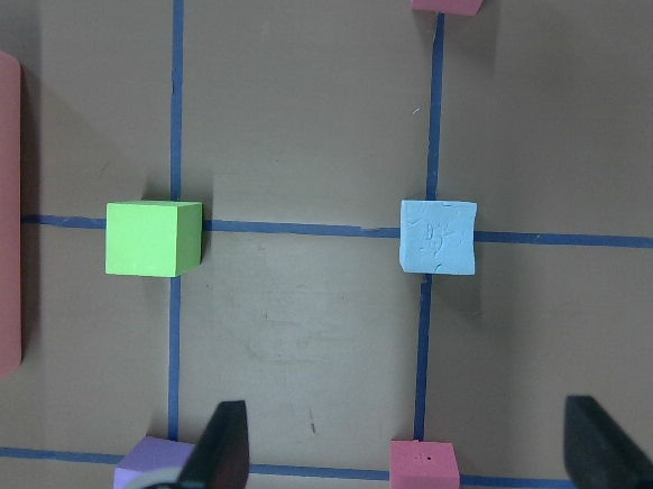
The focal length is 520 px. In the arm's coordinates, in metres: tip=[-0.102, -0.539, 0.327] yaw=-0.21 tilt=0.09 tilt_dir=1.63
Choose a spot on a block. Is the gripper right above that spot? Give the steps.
Block: at (153, 234)
Spot straight below the gripper: (387, 273)
Offset right in the image: about -0.196 m
Offset up in the image: about 0.044 m
Image right, in the arm's axes = (cos(yaw), sin(yaw)) = (cos(-0.21), sin(-0.21)) = (0.978, -0.208)
Image up, in the arm's axes = (-sin(yaw), cos(yaw)) = (0.208, 0.978)
Move = offset right * image right + offset up * image up = -0.196 * (0.978, -0.208) + 0.044 * (0.208, 0.978) = (-0.183, 0.084) m
Goal = tip + move = (-0.102, -0.539) + (-0.183, 0.084) = (-0.285, -0.455) m
Distance to move = sqrt((-0.183)^2 + 0.084^2) = 0.201 m
Lined up (within 0.02 m)? 0.201 >= 0.02, so no
